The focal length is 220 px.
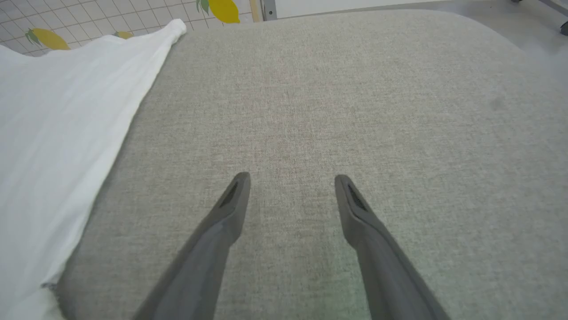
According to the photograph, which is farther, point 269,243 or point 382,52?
point 382,52

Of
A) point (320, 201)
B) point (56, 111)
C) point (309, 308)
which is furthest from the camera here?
point (56, 111)

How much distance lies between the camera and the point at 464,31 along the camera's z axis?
0.201 m

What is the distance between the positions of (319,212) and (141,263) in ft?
0.277

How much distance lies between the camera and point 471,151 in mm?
118

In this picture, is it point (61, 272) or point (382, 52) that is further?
point (382, 52)

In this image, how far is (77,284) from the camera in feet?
0.307

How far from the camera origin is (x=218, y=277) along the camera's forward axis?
0.229ft

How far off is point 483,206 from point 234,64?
0.622 feet

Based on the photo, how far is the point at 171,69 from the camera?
0.187m

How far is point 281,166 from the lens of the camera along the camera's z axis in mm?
121

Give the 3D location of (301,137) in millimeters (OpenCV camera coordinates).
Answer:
(11, -13, 131)

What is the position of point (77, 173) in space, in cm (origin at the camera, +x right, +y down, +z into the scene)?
(-12.5, 0.8, 12.8)

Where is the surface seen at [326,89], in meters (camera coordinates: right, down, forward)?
(0.030, -0.050, 0.156)

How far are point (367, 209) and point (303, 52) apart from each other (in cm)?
15.2

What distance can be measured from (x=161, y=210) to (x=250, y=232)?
0.048 metres

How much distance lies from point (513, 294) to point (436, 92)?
12.0cm

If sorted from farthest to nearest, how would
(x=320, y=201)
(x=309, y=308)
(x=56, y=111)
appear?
(x=56, y=111), (x=320, y=201), (x=309, y=308)

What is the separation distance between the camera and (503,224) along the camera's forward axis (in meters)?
0.094

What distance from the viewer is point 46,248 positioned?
0.102m

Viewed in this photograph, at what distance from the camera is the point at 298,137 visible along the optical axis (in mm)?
132

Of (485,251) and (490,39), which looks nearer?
(485,251)

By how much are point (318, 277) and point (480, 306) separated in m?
0.062
